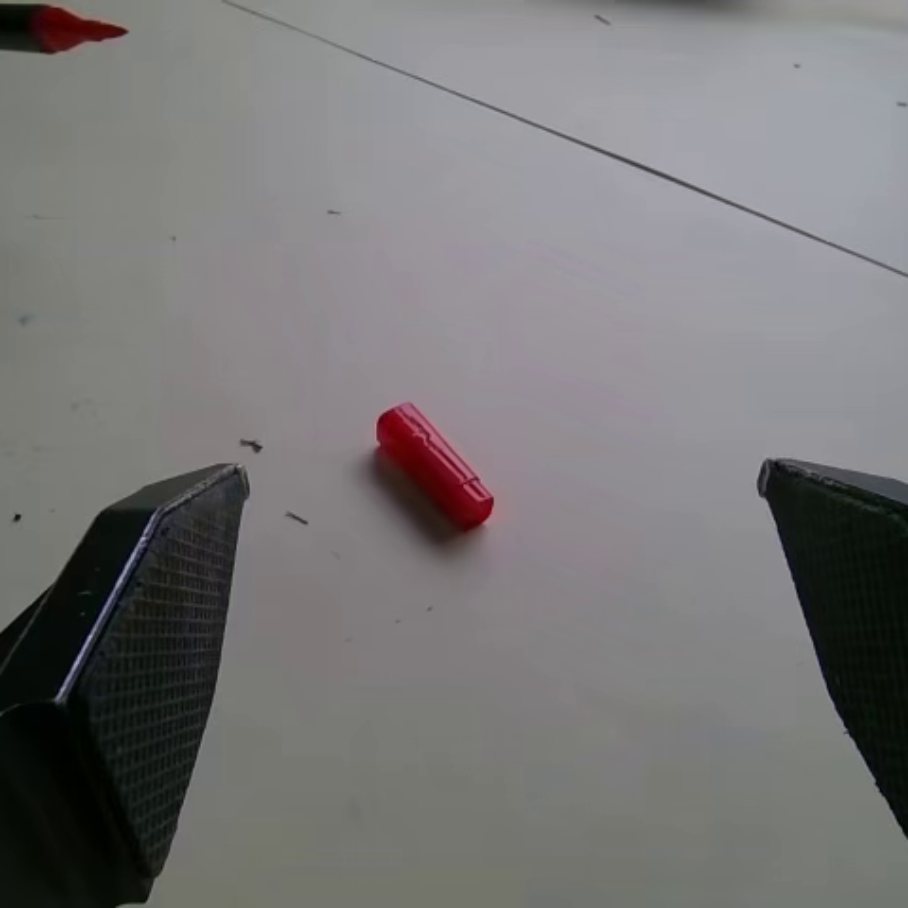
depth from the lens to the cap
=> 168 mm
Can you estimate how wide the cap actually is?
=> 12 mm
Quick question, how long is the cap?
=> 35 mm
